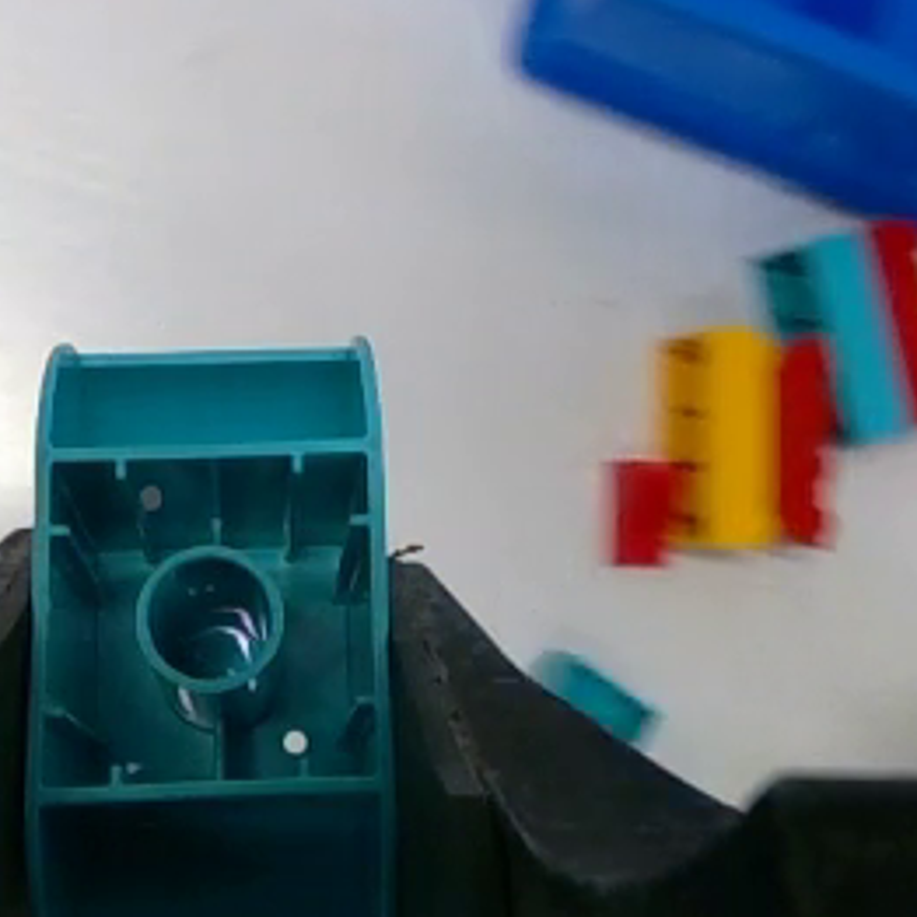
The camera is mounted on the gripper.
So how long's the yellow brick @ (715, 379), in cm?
6.3cm or so.

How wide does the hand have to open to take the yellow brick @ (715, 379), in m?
Around 0.033m, I'd say.

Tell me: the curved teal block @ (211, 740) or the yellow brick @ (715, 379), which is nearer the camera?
Going with the curved teal block.

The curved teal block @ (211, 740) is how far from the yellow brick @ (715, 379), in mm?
Roughly 297mm in a straight line.

